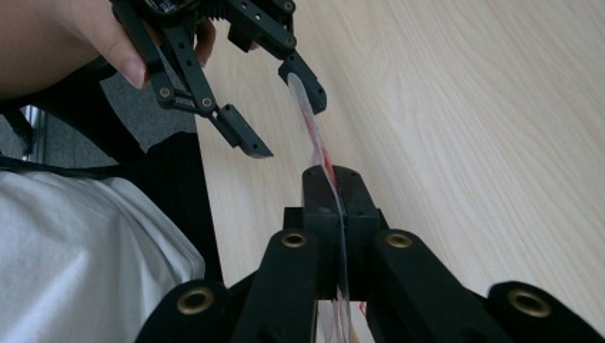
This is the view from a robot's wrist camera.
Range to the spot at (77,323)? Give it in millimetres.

261 millimetres

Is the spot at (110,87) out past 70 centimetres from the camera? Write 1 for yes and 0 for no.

1

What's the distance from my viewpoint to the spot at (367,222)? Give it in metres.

0.078 metres

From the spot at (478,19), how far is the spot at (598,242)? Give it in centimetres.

28.1 centimetres

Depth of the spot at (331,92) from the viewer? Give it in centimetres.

38.0 centimetres

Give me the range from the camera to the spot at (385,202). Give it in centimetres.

32.8 centimetres

